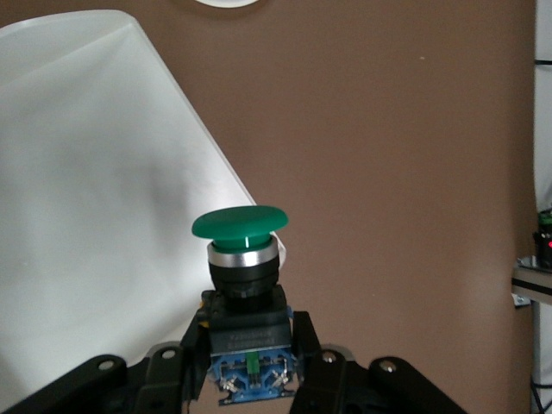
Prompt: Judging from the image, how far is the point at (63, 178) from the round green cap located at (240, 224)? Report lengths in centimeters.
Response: Looks like 23.1 centimeters.

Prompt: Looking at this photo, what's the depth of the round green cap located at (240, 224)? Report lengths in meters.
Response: Approximately 0.134 meters.

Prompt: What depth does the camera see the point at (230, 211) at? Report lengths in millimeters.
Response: Estimated at 153 millimeters.

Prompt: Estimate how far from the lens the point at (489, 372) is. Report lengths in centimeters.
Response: That's 50.2 centimeters.

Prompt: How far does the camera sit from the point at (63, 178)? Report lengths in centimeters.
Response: 28.7 centimeters or so.

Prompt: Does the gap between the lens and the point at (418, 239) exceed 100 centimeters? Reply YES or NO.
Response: NO

